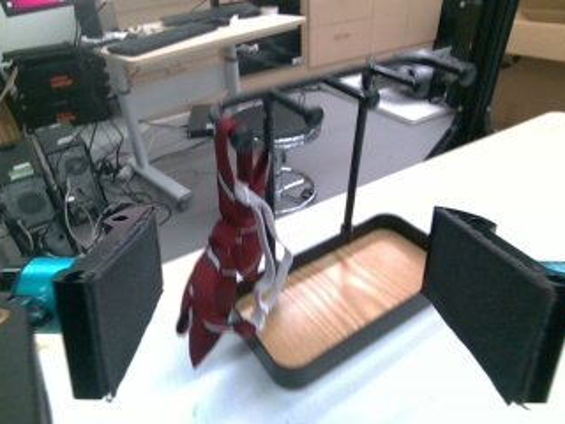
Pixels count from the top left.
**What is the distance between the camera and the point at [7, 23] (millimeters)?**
2202

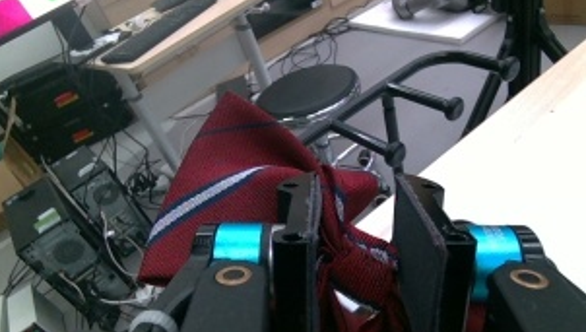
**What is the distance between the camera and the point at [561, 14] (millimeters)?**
1903

